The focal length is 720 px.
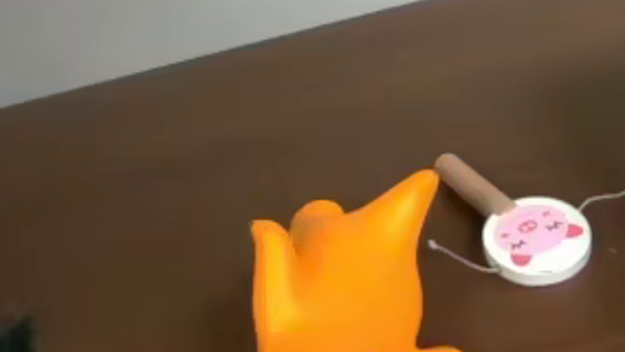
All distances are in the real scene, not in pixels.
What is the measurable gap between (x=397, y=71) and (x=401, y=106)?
0.161ft

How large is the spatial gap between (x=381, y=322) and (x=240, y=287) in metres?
0.126

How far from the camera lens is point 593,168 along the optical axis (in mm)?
363

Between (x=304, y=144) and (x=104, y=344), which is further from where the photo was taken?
(x=304, y=144)

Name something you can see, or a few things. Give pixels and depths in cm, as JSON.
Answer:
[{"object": "orange animal", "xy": [348, 346], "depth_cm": 25.1}]

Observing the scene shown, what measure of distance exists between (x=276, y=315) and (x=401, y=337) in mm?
49

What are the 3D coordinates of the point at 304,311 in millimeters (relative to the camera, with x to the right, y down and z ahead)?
(-2, 47, 263)

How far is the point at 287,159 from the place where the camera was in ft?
1.520

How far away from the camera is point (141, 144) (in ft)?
1.775

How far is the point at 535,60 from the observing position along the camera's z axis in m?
0.468

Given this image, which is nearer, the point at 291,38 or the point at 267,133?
the point at 267,133

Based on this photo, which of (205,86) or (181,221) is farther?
(205,86)

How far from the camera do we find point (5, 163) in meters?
0.582

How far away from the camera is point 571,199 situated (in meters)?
0.351

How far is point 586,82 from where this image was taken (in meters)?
0.428

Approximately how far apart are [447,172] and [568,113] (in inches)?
3.56

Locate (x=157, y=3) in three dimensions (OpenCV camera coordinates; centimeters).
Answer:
(-13.2, -14.9, 61.8)

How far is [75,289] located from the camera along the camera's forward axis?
423 mm
